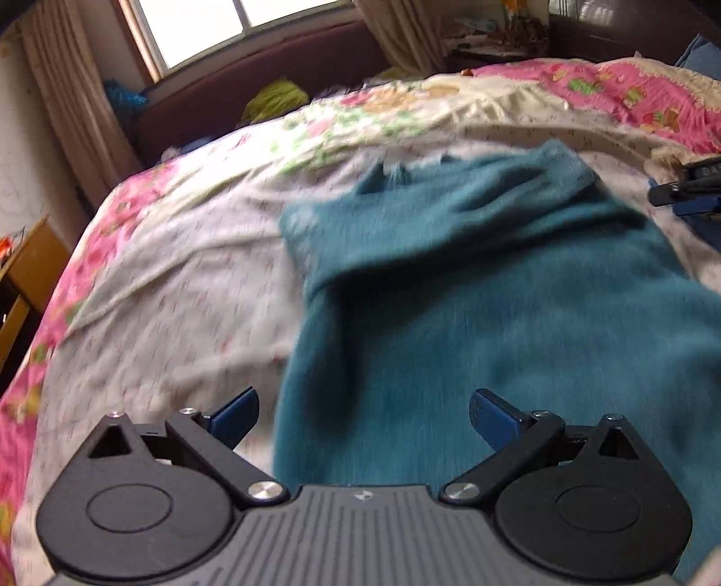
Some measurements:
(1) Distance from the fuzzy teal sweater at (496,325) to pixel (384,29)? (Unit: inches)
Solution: approx 77.9 inches
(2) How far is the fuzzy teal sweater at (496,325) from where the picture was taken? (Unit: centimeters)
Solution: 24.8 centimeters from the camera.
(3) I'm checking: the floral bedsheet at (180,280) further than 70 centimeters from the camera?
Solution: no
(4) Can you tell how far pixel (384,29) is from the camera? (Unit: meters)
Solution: About 1.397 meters from the camera.
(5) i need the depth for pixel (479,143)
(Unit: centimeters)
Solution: 49.6 centimeters.
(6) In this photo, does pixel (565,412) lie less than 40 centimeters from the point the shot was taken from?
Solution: yes
